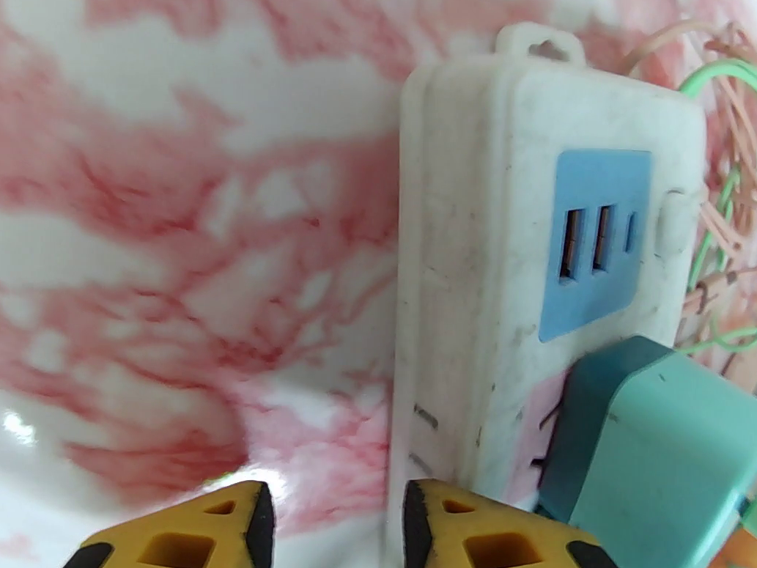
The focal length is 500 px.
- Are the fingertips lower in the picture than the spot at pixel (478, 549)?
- no
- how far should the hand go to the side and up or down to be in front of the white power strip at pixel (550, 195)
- 37 millimetres to the right, 59 millimetres up
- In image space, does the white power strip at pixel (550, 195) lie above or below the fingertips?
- above
